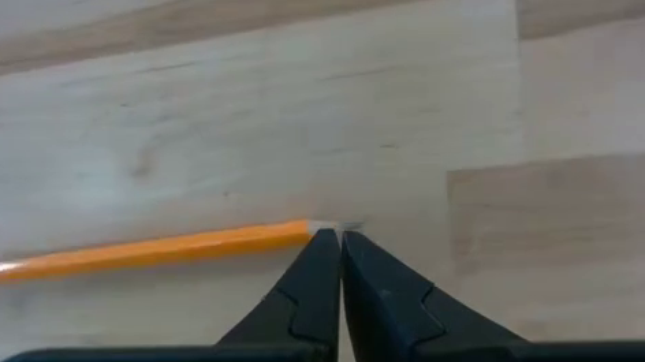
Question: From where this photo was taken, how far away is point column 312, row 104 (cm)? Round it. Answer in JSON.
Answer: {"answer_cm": 12}

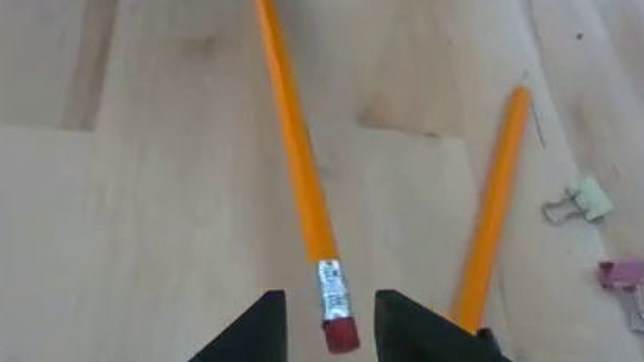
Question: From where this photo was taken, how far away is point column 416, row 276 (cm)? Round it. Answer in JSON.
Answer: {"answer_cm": 16}

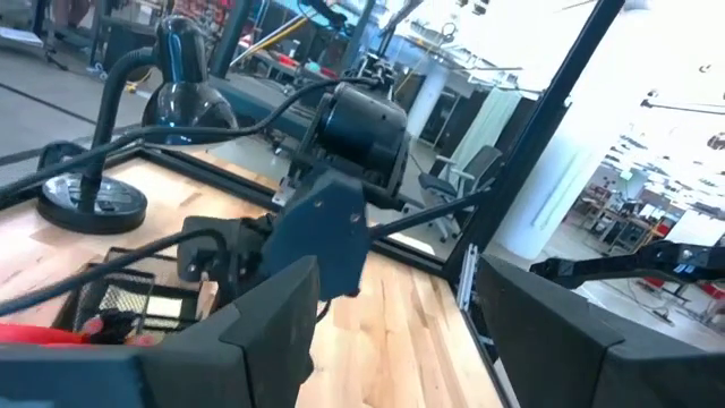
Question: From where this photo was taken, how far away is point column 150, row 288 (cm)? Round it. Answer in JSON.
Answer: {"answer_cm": 39}

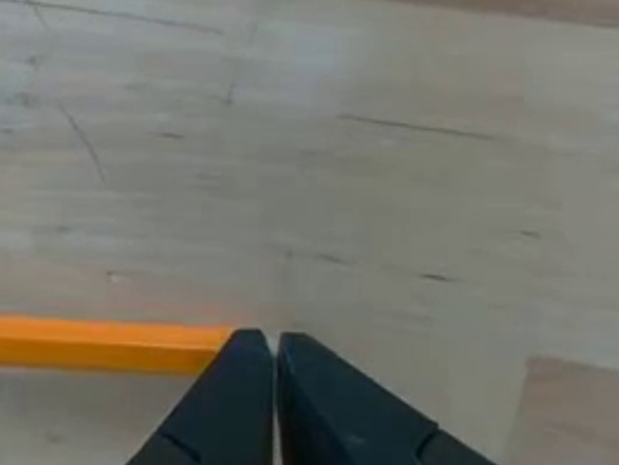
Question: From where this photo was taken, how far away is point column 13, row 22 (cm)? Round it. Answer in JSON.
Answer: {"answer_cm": 11}

